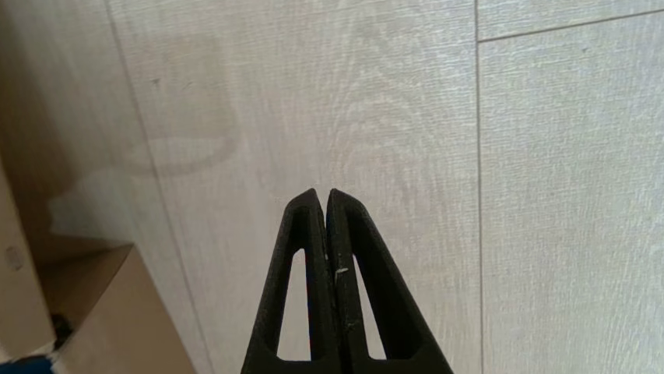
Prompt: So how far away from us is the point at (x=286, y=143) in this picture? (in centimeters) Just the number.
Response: 34.3

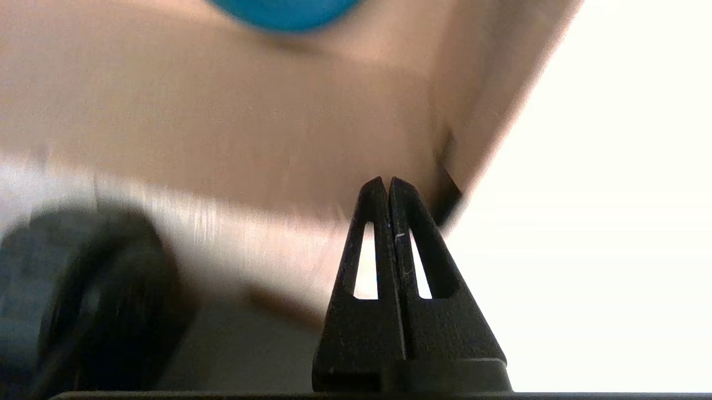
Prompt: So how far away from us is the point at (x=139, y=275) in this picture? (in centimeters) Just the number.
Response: 29.4

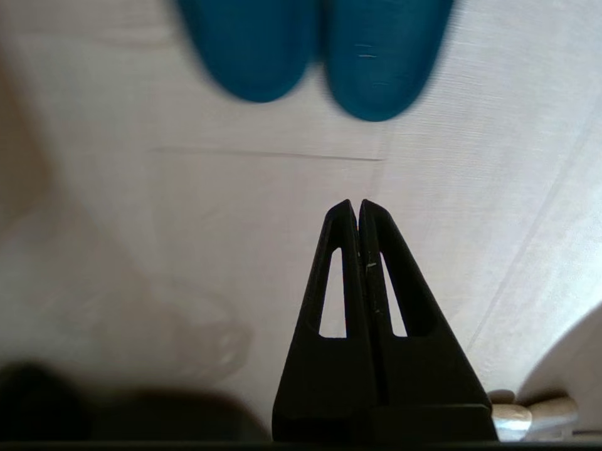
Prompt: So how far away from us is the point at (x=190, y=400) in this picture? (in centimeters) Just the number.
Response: 59.8

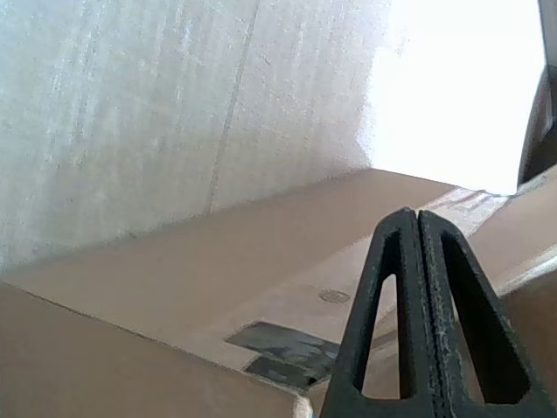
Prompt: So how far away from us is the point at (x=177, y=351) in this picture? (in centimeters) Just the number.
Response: 14.7

